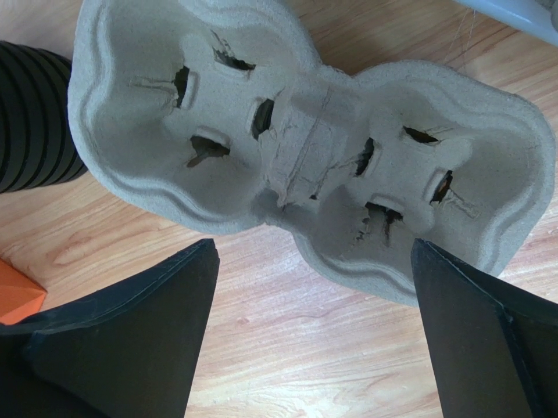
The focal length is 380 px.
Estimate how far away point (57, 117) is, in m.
0.216
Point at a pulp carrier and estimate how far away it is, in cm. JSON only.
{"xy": [314, 166], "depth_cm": 15.7}
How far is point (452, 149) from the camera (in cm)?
19.7
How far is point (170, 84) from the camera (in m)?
0.191
